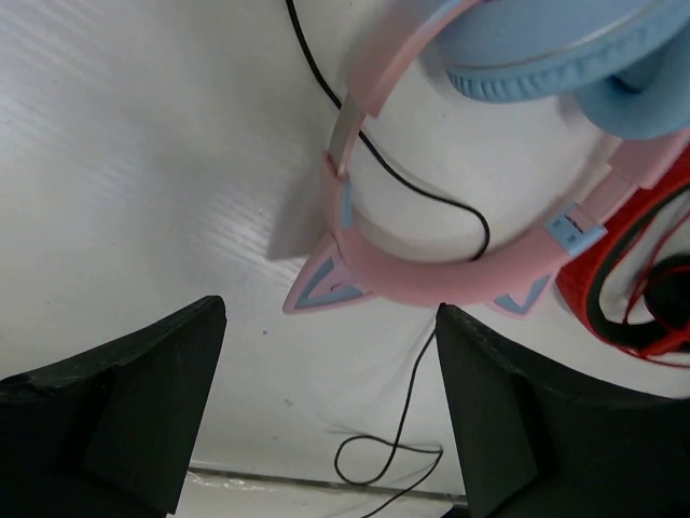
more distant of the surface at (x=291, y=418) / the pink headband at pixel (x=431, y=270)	The surface at (x=291, y=418).
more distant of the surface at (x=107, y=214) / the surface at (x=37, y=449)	The surface at (x=107, y=214).
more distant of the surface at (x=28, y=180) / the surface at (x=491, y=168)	The surface at (x=491, y=168).
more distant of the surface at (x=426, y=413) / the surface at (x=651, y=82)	The surface at (x=426, y=413).
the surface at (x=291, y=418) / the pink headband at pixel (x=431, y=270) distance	15.2 cm.
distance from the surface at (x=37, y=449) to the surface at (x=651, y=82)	22.0 cm.
